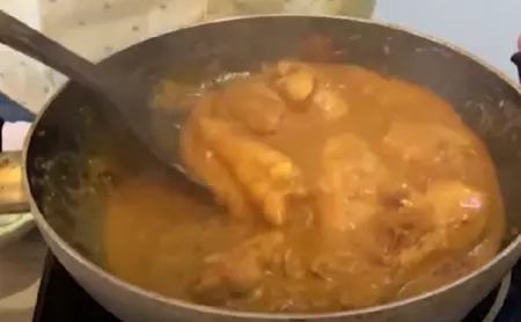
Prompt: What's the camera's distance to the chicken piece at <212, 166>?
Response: about 81.5 cm

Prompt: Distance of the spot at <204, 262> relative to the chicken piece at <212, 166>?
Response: about 8.0 cm

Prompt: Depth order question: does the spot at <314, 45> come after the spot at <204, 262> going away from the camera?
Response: yes

